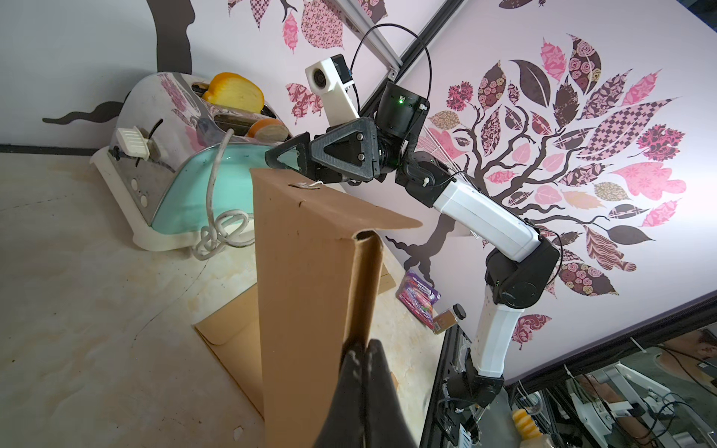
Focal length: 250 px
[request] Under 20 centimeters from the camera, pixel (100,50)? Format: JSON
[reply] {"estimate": false}
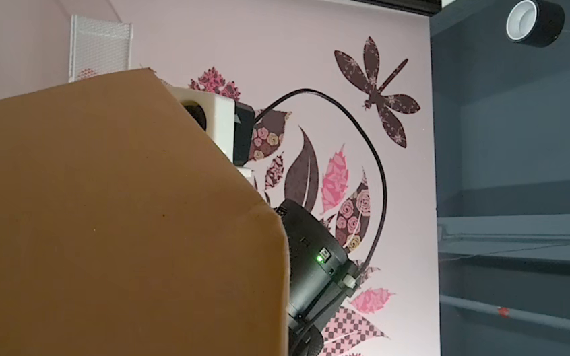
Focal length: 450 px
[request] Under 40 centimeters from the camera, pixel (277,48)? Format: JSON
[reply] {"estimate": false}
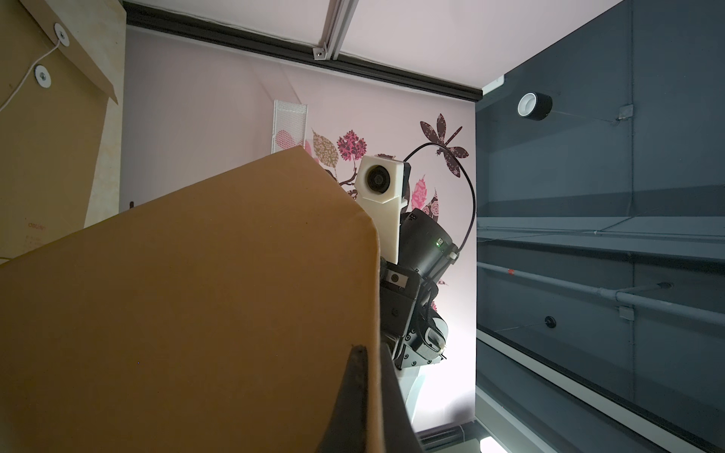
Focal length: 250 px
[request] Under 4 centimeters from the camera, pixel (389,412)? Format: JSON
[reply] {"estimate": false}
